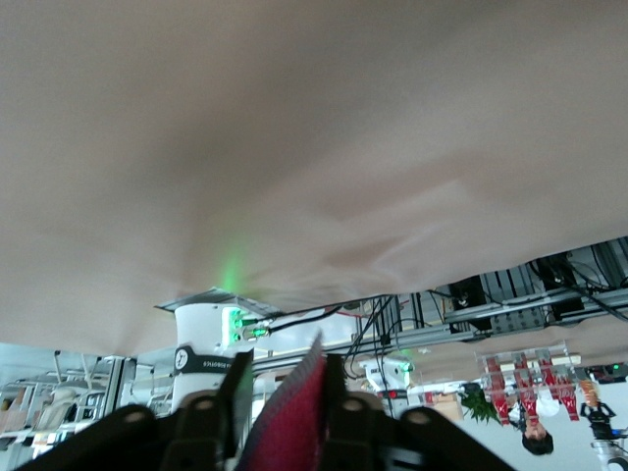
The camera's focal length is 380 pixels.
How far is the point at (340, 157) from me, looking through this camera in centimeters? A rough figure will do. Just the number.
41
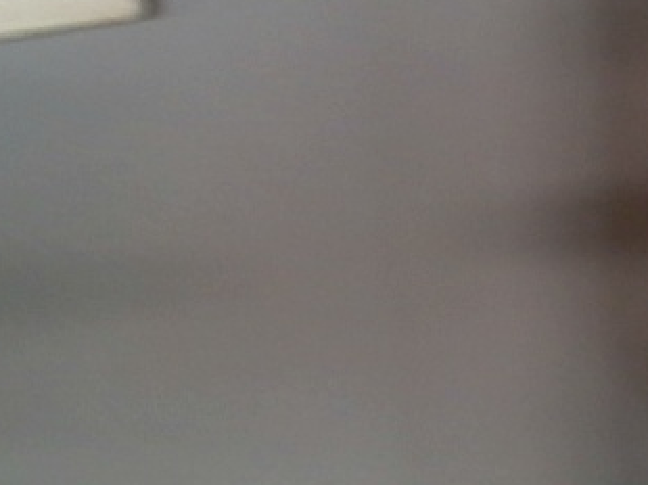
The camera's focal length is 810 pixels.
How far is the point at (387, 258) from me, looking through this camera in centimeters? A rough figure will do. Just the number.
44
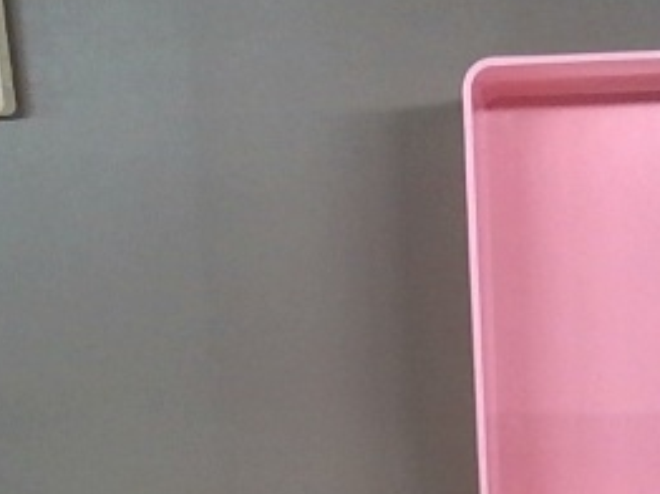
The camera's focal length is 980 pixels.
How far is the point at (288, 338) from me, looking through this camera in centimeters? A rough figure will do. Just the number.
60
